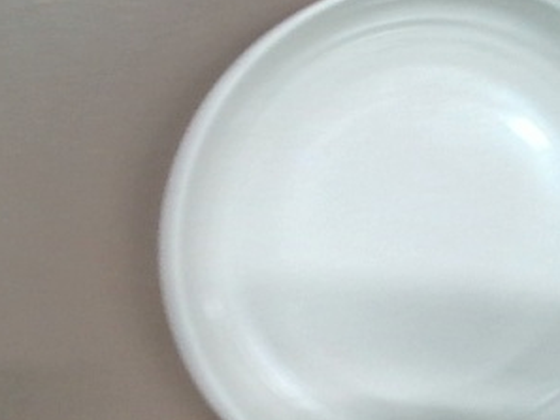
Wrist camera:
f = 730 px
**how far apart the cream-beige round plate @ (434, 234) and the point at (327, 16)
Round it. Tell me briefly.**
Just about 9 cm.

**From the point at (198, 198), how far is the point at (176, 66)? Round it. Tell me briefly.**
About 5 cm.

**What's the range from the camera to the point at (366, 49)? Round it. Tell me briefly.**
About 27 cm.

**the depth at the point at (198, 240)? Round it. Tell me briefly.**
It's 27 cm away.

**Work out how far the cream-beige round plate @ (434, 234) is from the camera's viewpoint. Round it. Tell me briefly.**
Its depth is about 29 cm.

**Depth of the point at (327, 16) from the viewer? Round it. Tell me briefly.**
26 cm or so.

